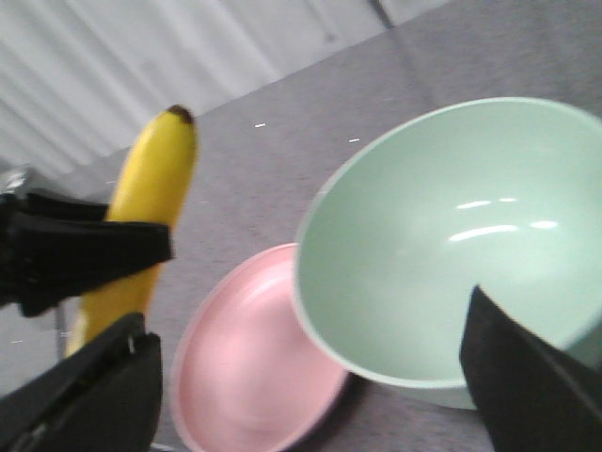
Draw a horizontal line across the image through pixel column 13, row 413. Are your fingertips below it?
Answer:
No.
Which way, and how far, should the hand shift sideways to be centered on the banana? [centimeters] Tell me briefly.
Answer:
Around 8.6 cm to the left.
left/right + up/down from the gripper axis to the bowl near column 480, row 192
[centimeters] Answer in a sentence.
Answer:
Move the gripper 13.0 cm to the right and 3.4 cm down.
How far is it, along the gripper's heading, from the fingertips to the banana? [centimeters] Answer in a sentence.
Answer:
The banana is 15.8 cm ahead.
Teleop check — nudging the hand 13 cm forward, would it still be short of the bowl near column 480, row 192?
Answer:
Yes.
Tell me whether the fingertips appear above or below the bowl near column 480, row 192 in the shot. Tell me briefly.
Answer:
In the shot, the fingertips are below the bowl near column 480, row 192.
